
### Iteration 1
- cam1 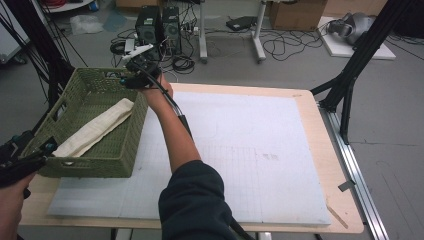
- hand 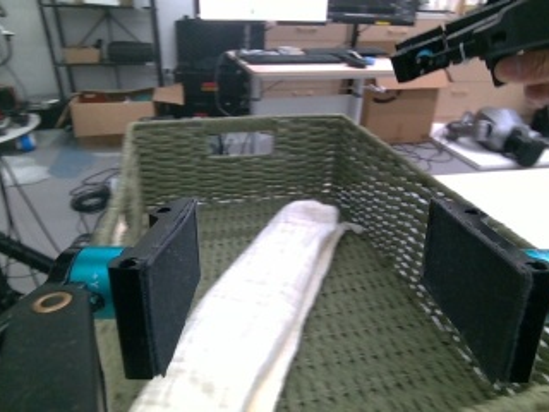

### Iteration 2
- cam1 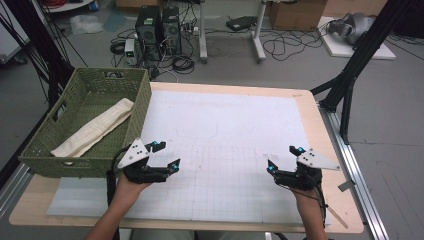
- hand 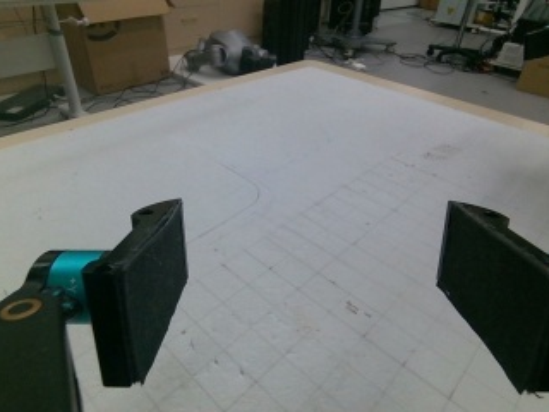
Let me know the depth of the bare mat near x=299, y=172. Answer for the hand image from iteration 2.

13.6 inches

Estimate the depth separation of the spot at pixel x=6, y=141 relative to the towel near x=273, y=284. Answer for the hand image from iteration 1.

79.5 inches

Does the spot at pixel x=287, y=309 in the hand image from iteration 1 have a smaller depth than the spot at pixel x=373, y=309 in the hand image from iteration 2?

no

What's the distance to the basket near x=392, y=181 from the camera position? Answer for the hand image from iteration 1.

14.3 inches

